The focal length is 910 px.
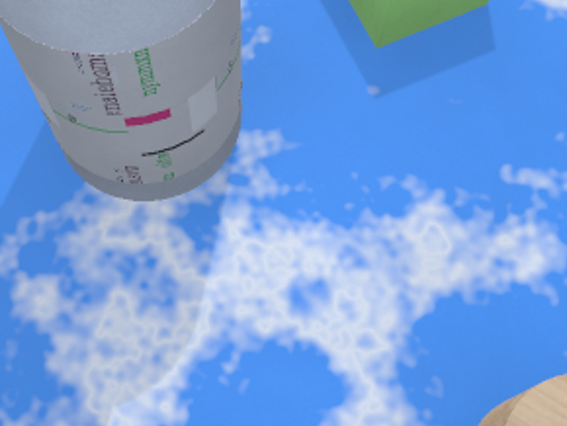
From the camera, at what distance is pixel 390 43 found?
0.937 ft

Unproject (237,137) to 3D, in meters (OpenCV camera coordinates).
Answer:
(-0.014, -0.023, 0.272)

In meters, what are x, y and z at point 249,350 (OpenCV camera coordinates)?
(-0.010, 0.037, 0.253)

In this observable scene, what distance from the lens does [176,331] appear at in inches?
10.00

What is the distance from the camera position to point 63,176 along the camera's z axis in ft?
0.877

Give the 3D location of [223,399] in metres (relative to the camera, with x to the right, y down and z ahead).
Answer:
(-0.016, 0.050, 0.249)

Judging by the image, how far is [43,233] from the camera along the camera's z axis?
0.261 m

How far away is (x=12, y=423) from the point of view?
0.801 ft

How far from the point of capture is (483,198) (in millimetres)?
270

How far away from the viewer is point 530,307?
260mm

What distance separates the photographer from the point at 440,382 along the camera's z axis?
0.253 meters

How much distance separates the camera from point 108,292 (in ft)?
0.842
